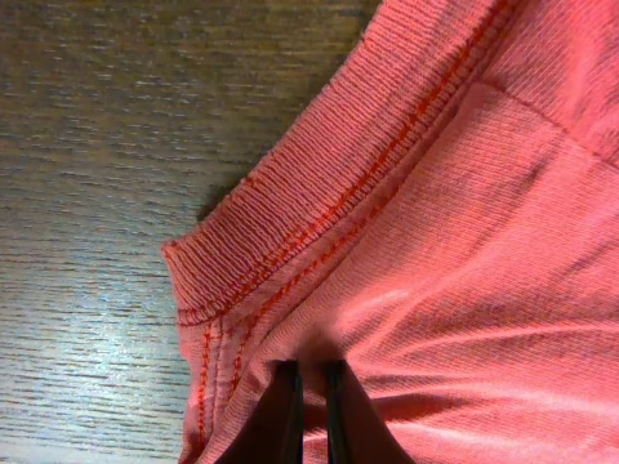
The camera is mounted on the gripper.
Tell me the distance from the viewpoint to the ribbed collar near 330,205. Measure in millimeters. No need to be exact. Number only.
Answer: 82
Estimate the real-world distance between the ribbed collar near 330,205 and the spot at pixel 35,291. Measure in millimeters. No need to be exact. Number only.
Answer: 75
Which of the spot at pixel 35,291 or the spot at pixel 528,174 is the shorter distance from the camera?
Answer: spot at pixel 528,174
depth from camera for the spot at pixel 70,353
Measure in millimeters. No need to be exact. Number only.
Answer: 107
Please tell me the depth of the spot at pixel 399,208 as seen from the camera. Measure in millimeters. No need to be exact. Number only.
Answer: 81
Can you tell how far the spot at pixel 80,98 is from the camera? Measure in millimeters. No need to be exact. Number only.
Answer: 82
